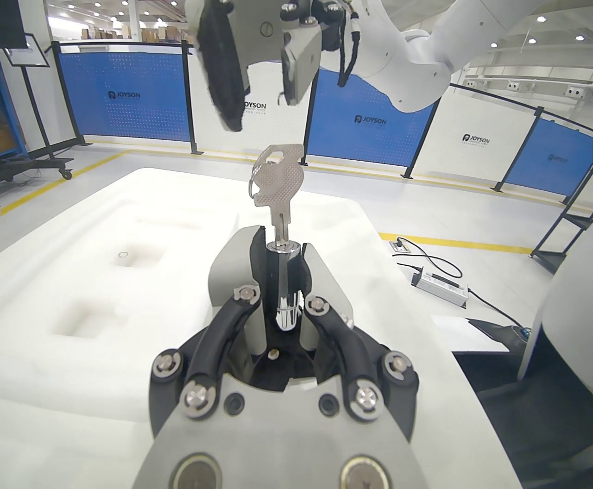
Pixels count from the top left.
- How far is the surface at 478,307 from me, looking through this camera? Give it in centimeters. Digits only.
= 113.6
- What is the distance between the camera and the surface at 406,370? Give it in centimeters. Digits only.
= 7.0
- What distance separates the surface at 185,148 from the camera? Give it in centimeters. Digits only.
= 292.5
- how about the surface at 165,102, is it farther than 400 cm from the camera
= nope
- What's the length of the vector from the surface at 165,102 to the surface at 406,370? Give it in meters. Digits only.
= 3.412
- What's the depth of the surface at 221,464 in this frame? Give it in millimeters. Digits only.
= 49
